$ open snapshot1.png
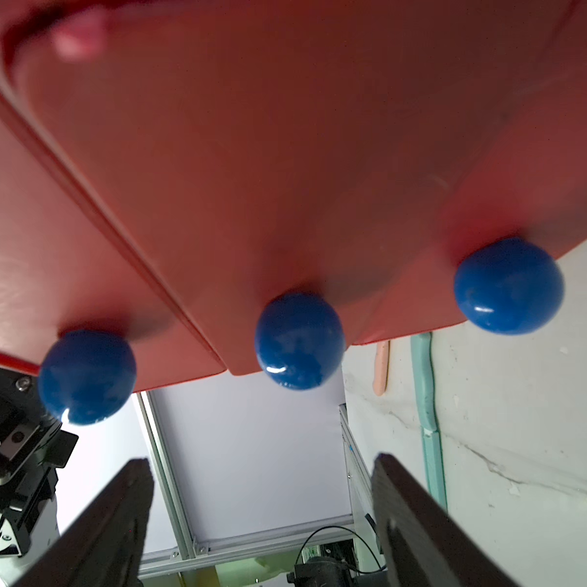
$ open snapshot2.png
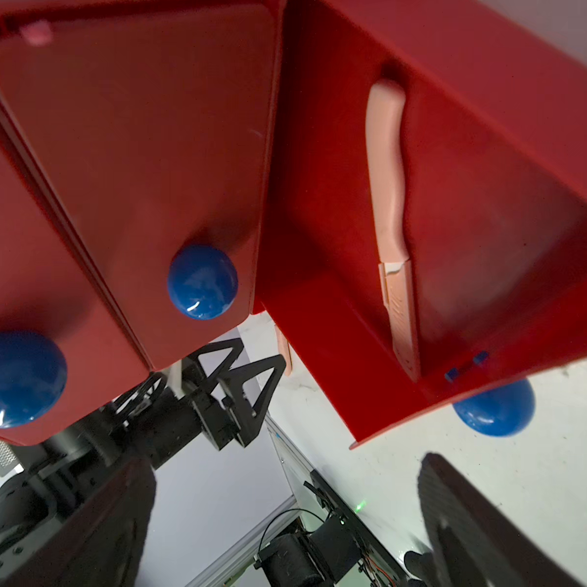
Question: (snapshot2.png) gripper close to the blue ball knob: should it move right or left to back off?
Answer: Left

